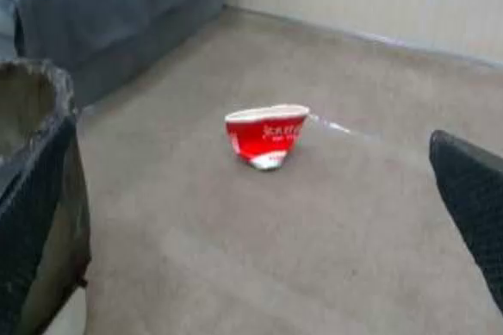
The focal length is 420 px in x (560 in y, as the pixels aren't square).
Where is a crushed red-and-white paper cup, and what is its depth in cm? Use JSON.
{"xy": [263, 134], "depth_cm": 81.6}
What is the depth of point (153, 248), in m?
0.68
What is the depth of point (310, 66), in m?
1.16
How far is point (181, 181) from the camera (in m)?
0.81
